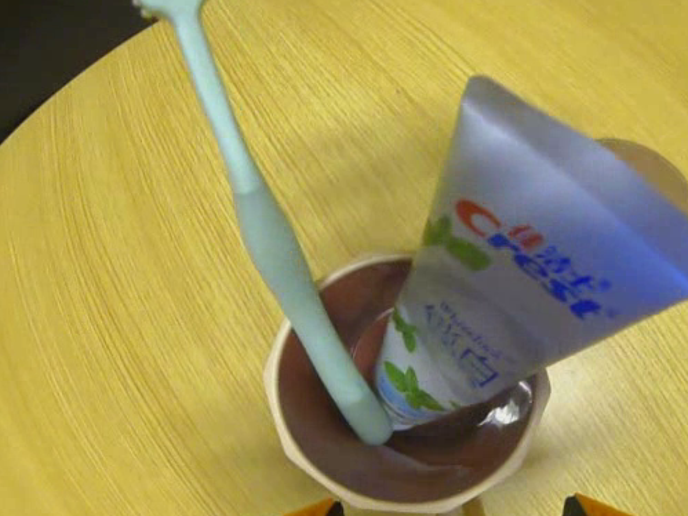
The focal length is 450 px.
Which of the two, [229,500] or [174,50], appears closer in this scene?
[229,500]

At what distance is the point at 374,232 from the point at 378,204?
0.017 m

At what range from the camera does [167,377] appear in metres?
0.213

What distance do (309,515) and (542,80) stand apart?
10.85 inches

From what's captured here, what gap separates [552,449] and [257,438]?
0.144 m

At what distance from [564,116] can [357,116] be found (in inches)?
4.58

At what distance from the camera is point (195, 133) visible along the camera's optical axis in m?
0.247

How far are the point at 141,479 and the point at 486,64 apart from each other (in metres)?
0.338

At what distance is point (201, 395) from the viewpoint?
20.7 centimetres

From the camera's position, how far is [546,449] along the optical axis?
170 millimetres

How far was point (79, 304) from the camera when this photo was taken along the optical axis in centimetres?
23.1

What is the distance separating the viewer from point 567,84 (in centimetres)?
22.7

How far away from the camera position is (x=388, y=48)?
251 mm

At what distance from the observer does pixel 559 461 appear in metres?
0.168

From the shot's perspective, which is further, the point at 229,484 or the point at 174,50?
the point at 174,50

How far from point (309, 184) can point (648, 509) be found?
265mm

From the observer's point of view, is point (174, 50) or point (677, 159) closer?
point (677, 159)

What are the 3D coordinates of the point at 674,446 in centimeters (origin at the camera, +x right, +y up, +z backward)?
(16.5, -10.5, -15.6)

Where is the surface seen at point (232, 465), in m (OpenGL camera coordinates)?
(-0.063, -0.113, -0.196)

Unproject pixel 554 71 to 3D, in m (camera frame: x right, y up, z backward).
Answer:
(0.119, 0.140, -0.232)

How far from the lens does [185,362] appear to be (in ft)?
0.697
